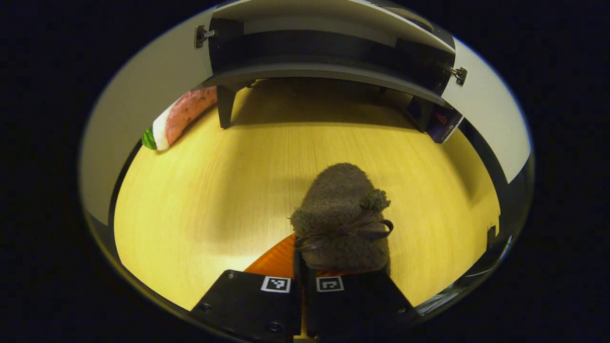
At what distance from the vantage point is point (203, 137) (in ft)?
0.830

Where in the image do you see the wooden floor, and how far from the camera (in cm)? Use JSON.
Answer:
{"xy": [215, 190], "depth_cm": 19.0}

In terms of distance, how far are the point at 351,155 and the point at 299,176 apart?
94 mm

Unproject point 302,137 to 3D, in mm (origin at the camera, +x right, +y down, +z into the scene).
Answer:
(-5, -71, 254)

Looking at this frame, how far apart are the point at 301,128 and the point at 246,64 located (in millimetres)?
187

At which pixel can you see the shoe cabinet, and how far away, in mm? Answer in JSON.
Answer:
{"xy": [324, 71], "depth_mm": 174}

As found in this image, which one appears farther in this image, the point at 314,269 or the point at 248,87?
the point at 248,87

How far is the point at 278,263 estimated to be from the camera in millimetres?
93

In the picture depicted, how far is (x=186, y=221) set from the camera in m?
0.158

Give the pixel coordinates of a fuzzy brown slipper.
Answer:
(339, 209)

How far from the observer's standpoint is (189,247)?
0.137 meters

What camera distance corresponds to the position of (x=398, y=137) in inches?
10.77

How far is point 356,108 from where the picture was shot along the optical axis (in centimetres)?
32.6

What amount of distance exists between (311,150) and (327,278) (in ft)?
0.665

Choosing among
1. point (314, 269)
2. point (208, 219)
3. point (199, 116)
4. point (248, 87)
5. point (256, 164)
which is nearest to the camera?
point (314, 269)

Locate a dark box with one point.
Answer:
(440, 124)

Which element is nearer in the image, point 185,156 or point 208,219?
point 208,219

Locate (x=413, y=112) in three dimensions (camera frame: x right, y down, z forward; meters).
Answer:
(0.320, -0.208, 0.336)

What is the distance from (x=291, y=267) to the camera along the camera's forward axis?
0.088m

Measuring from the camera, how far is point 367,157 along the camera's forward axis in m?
0.235

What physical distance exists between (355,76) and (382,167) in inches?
6.73
